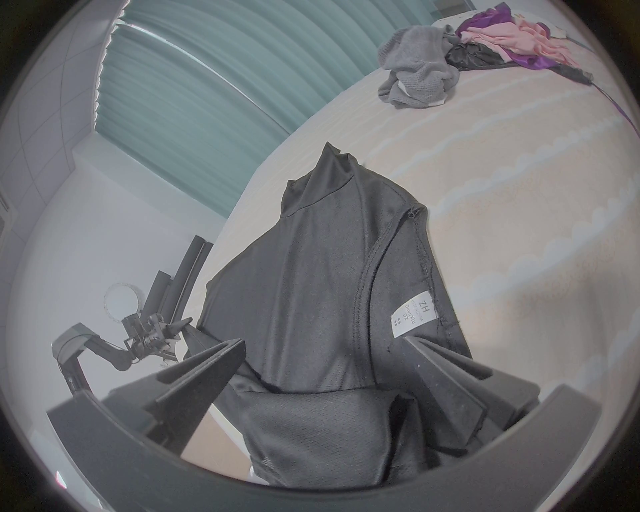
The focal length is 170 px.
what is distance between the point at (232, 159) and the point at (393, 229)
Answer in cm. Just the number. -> 207.4
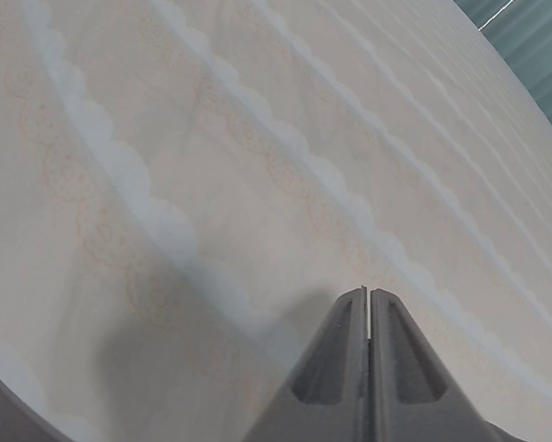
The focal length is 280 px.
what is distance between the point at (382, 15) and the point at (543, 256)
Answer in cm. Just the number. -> 38.4
